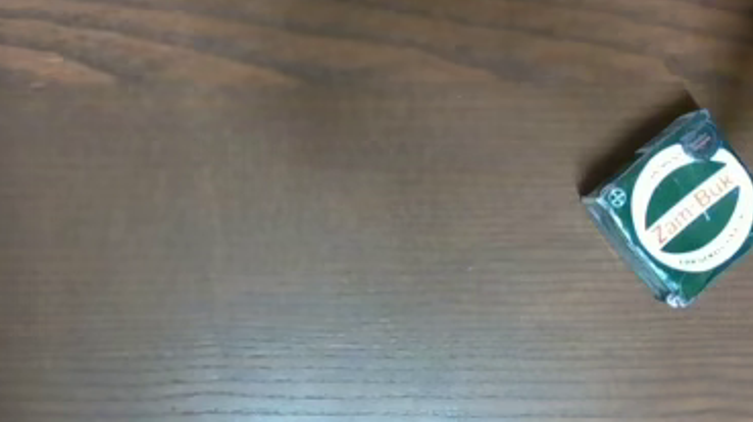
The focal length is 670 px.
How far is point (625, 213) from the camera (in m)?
0.282
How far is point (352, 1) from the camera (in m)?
0.288
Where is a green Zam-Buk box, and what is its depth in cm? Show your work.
Position in the image: (684, 213)
Edge pixels: (627, 259), (740, 163)
Span in the image = sqrt((740 - 627)**2 + (259 - 163)**2) = 148 px
Actual span ~ 6.4 cm
Depth = focal length * actual span / span in the image = 670 * 6.4 / 148 = 29.0 cm
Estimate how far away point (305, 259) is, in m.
0.289
